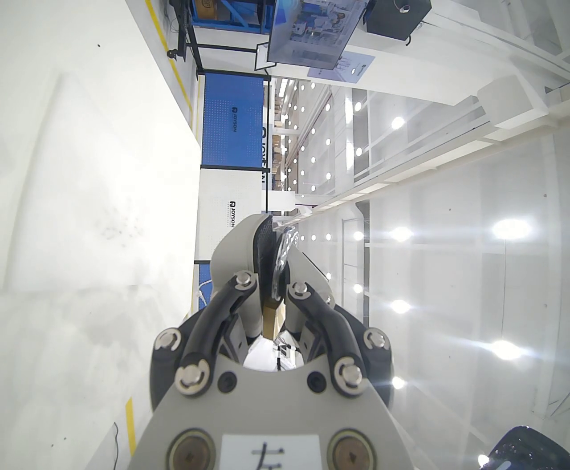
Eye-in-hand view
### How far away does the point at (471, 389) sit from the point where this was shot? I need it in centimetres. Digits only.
408.1

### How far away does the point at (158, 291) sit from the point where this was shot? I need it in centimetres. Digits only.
45.6

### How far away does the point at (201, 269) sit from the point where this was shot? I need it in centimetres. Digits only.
342.5

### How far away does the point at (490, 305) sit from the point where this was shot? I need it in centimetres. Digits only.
378.9

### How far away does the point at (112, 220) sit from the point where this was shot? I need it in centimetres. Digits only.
27.6

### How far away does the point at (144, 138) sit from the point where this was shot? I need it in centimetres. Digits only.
35.1

